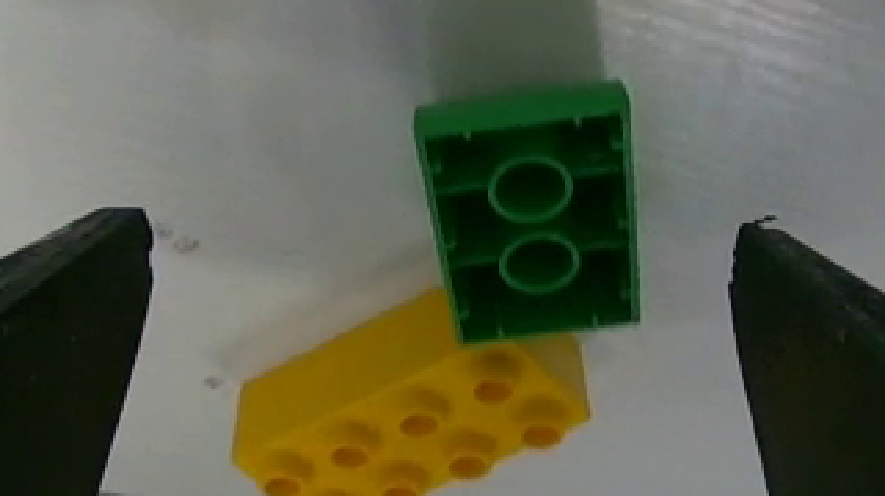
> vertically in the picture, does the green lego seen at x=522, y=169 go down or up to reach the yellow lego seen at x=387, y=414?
down
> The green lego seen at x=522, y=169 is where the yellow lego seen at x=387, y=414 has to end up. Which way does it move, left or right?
right
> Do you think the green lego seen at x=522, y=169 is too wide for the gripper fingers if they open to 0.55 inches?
Yes
